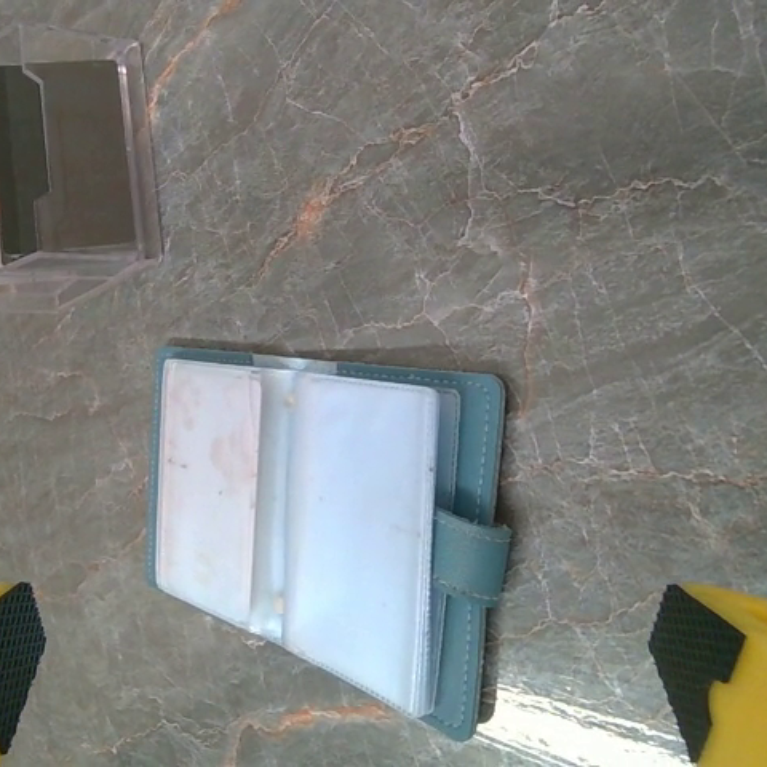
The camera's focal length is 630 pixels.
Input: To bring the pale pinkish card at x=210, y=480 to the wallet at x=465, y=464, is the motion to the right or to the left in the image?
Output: right
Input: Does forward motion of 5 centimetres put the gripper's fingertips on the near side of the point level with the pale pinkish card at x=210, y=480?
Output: yep
